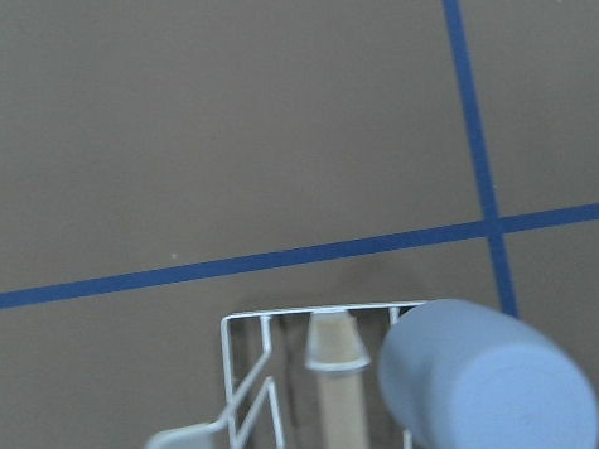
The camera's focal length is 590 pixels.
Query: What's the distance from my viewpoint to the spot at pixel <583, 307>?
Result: roughly 35.9 cm
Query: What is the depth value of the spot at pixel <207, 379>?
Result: roughly 37.1 cm
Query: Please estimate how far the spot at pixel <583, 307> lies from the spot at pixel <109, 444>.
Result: roughly 30.8 cm
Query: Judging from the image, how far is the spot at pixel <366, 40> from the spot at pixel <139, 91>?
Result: roughly 15.1 cm
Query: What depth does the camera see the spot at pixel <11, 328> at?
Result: roughly 38.0 cm
